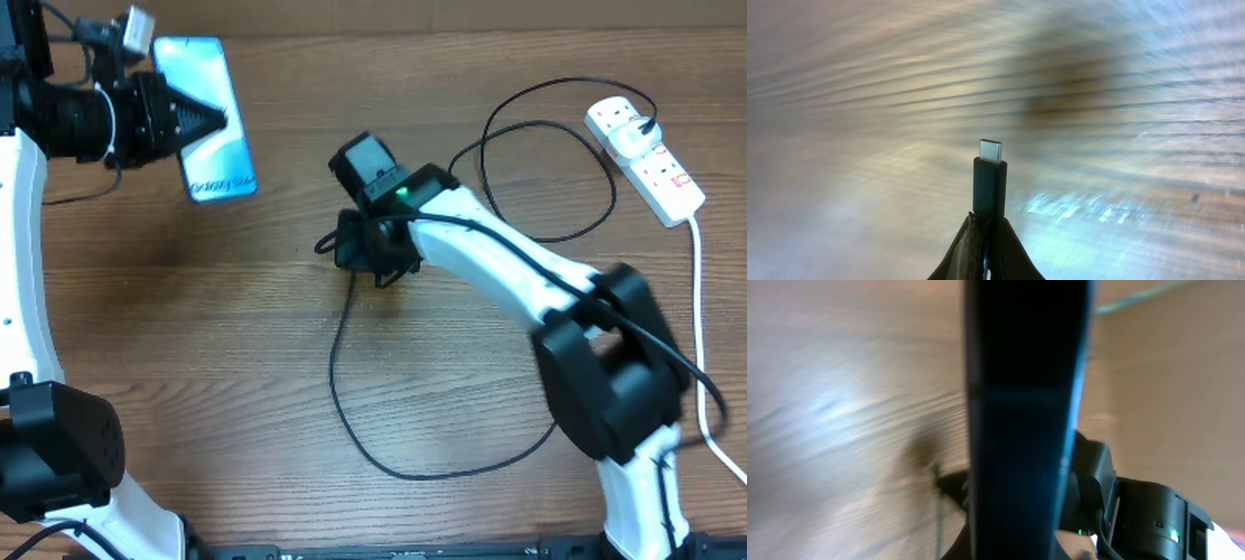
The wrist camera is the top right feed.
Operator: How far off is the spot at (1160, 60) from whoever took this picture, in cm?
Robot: 10.3 cm.
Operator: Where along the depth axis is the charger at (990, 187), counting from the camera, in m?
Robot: 0.086 m.
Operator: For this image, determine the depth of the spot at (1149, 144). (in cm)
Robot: 11.3 cm.
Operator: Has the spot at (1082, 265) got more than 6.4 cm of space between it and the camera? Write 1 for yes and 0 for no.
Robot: 1
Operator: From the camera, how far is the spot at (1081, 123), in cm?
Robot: 12.0 cm.
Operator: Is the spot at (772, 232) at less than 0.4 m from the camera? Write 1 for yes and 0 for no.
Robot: 1
